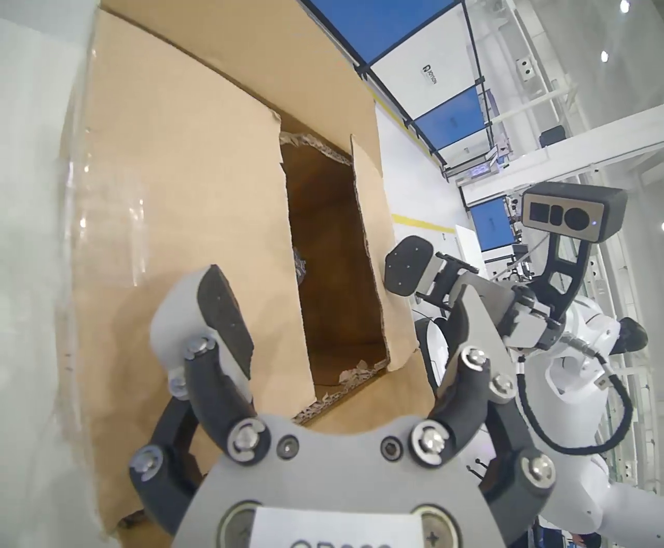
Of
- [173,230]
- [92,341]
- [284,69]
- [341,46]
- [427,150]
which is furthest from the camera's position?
[427,150]

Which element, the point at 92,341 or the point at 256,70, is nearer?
the point at 92,341

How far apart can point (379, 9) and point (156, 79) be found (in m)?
2.917

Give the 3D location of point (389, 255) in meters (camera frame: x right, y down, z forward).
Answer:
(0.048, -0.018, 0.230)

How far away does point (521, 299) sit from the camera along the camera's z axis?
0.186 m

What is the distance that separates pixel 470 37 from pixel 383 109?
1130 millimetres

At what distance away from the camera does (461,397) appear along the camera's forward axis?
0.213 ft

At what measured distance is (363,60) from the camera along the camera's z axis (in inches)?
98.46

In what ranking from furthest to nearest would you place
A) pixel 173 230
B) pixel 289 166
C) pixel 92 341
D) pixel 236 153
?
pixel 289 166
pixel 236 153
pixel 173 230
pixel 92 341

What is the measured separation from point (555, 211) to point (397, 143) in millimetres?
3560

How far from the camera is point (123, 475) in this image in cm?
8.6

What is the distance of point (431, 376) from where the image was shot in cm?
169.8

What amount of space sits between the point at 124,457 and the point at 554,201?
29.9 centimetres

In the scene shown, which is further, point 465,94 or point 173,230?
point 465,94

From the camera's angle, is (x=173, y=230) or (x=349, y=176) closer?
(x=173, y=230)

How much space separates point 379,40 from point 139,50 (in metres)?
3.126

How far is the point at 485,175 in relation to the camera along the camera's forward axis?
6.279 m

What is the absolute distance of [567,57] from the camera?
16.432 feet

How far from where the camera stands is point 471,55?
2.636 meters

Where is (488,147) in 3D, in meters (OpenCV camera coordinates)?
(3.207, -2.717, 5.137)

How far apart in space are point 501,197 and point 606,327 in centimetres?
761.3

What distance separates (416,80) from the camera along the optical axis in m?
2.936

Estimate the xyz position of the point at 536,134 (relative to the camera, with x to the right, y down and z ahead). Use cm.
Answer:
(480.6, -341.6, 569.1)
